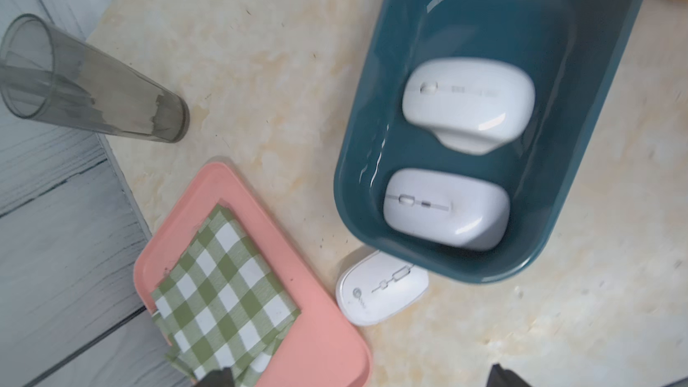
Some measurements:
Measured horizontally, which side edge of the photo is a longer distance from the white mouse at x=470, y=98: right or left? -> Left.
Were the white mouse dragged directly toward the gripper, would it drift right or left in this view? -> Left.
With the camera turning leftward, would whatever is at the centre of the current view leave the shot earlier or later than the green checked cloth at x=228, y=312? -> Earlier.
